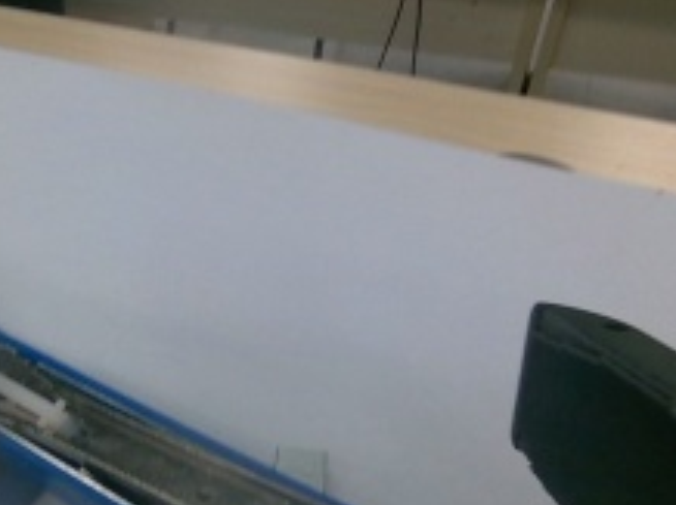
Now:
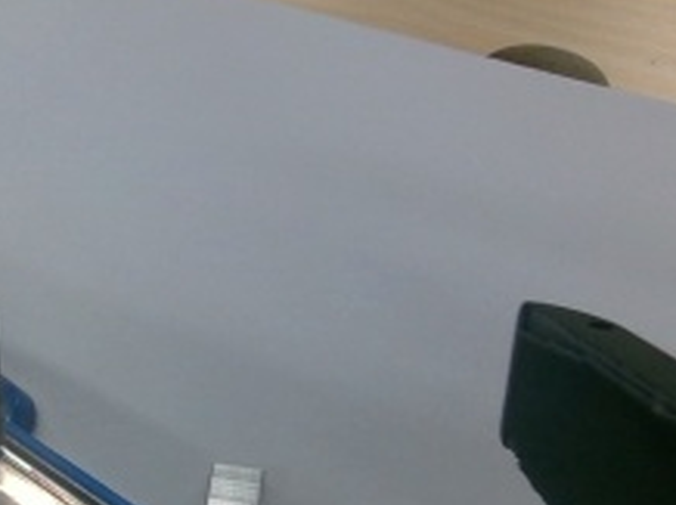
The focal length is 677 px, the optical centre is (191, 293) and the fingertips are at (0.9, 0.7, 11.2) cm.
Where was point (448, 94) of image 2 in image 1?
[451, 176]
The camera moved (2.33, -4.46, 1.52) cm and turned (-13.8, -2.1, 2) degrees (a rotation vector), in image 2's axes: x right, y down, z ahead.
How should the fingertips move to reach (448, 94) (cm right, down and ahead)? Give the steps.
Same point in image 1: (451, 176)
Lens distortion: small
Without the rotation = (451, 176) rotated by (13.8, 2.1, -2) degrees = (494, -17)
Parallax in y = -17 - 94 = -111 px
Pixels from centre = -17 - 293 = -310 px
Depth = (focal length * move down - pixels from centre * move ahead) / parallax = (677 * (-4.46) - (-310) * 1.52) / (-111) = (-3019.42 - (-471.2)) / (-111) = -2548.22 / (-111) = 23.0 cm
Right of the camera = (x - centre x) * depth / focal length = (448 - 191) * 23.0 / 677 = 8.7 cm
Down from the camera = (y - centre y) * depth / focal length = (94 - 293) * 23.0 / 677 = -6.8 cm
From the fingertips = (right, down, depth) - fingertips = (8.7, -6.8, 23.0) - (0.9, 0.7, 11.2) = (7.8, -7.5, 11.8) cm
Is that point where the fingertips would close? no
